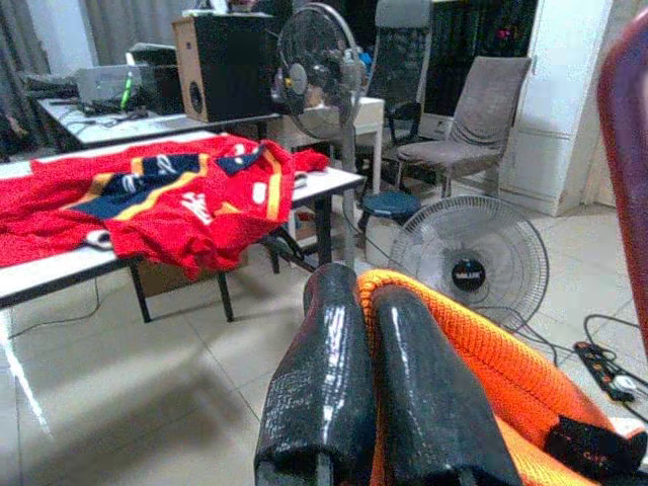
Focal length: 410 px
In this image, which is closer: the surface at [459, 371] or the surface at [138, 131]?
the surface at [459, 371]
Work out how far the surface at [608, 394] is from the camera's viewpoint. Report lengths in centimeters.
110.5cm
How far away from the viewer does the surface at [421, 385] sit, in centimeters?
6.1cm
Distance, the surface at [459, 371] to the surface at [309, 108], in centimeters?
134.5cm
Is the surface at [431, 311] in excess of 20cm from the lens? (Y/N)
N
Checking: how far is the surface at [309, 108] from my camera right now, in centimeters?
132.7cm
